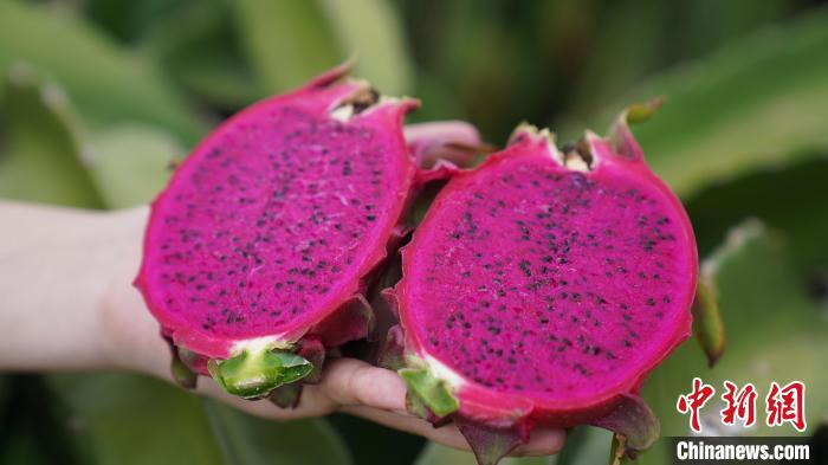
What distance is the green spiky tip located at (258, 372) from the camera at? [cm] Return JSON.

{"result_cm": 44.3}

Quick question, how long is the green spiky tip located at (258, 372)? [cm] Return JSON.

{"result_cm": 3.1}

Width of the dragon fruit half located at (280, 233) please. [cm] Return JSON.

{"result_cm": 8.5}

